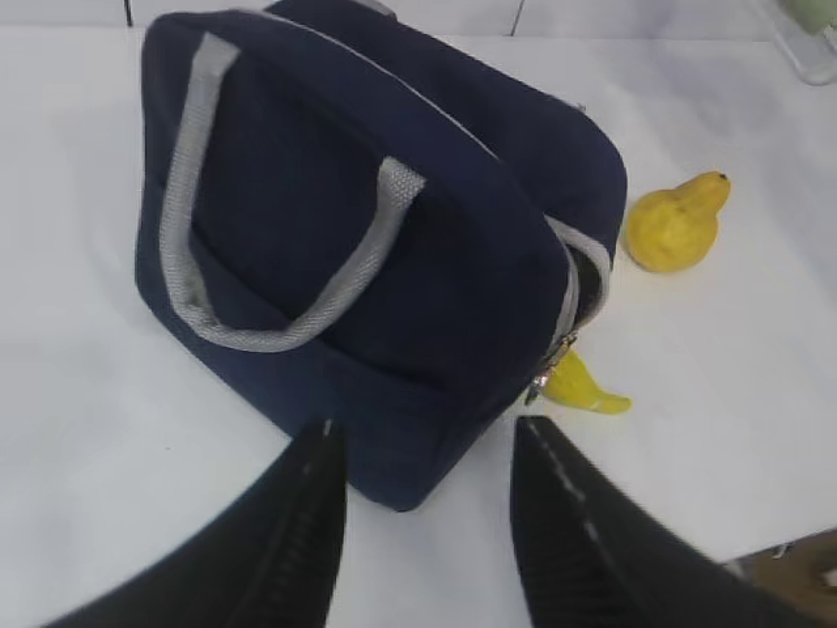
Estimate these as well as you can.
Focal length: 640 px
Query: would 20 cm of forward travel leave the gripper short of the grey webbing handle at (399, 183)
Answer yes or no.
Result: no
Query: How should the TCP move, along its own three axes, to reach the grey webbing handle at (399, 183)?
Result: 0.4 in left; 1.3 in up; 4.0 in forward.
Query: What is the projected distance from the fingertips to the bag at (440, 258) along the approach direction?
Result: Approx. 4.1 in.
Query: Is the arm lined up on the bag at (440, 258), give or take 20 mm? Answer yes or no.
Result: yes
